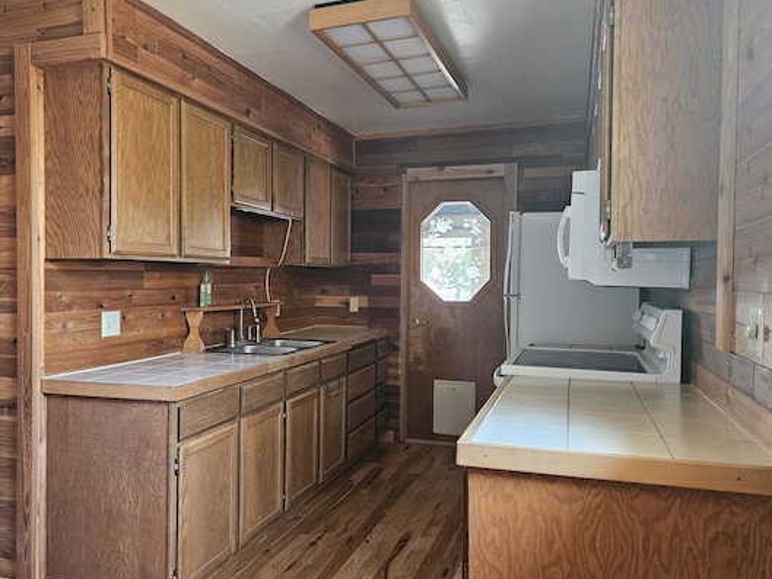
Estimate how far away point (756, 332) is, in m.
1.345
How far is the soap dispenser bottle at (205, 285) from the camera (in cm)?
324.4
